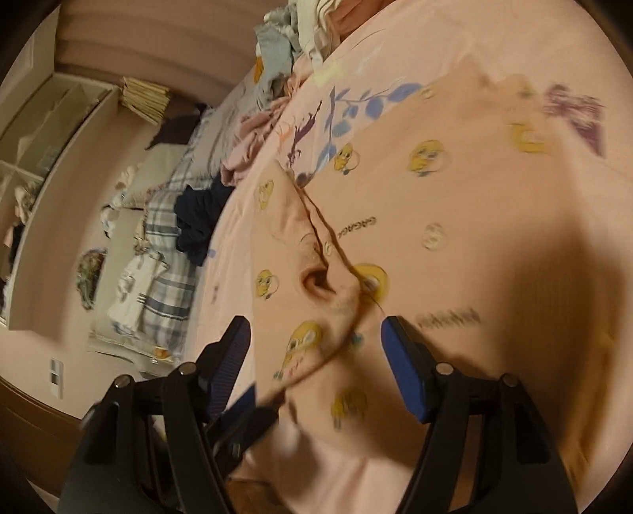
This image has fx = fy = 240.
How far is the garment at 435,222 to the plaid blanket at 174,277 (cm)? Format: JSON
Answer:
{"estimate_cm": 81.5}
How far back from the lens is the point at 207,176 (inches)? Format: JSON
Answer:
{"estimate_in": 34.4}
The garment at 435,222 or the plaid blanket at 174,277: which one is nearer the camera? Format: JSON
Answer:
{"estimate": "garment"}
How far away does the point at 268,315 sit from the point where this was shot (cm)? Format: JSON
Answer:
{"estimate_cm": 18.7}
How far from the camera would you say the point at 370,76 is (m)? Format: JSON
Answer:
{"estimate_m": 0.237}
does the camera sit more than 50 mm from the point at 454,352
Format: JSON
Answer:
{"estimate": true}
